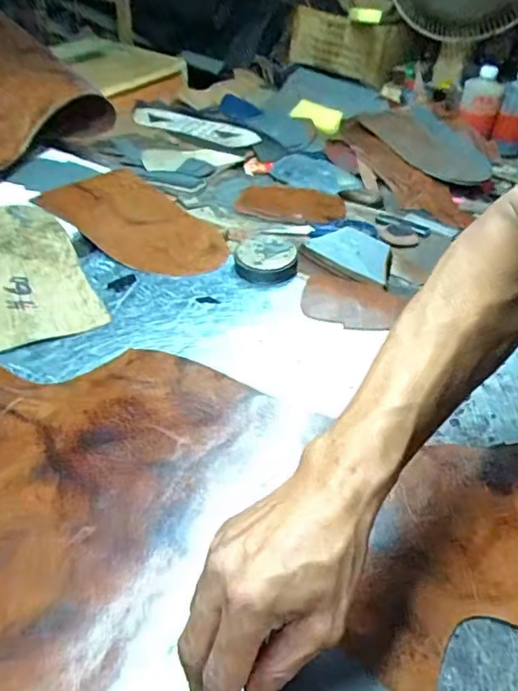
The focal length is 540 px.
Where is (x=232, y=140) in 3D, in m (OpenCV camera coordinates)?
(-0.049, -0.384, 1.005)

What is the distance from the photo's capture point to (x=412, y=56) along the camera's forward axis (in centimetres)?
122.1

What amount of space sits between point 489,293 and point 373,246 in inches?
15.44

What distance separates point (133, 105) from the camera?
3.586 feet

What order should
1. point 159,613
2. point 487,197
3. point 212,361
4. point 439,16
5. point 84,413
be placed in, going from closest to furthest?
point 159,613
point 84,413
point 212,361
point 487,197
point 439,16

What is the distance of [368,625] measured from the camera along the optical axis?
1.126ft

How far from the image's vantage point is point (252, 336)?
1.861 feet

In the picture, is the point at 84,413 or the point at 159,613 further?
the point at 84,413

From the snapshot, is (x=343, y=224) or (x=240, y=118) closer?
(x=343, y=224)

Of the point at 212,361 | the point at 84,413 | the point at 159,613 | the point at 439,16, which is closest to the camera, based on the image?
the point at 159,613

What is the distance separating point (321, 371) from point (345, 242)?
260 millimetres

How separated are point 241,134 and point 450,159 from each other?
0.412m

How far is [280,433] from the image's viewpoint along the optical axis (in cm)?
46.7

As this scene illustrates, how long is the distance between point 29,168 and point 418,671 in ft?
2.644

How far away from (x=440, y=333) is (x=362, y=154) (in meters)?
0.745

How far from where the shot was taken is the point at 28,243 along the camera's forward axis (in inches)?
25.98

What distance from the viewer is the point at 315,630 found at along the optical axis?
0.271 metres

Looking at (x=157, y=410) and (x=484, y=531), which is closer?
(x=484, y=531)

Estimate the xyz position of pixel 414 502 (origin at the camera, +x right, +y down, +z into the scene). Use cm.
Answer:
(11.9, 12.0, 40.9)

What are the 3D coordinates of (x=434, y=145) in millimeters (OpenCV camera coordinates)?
(345, -394, 1052)

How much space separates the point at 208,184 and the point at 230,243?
183mm

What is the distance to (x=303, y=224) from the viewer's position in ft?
2.573

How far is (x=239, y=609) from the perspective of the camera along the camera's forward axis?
0.257 metres
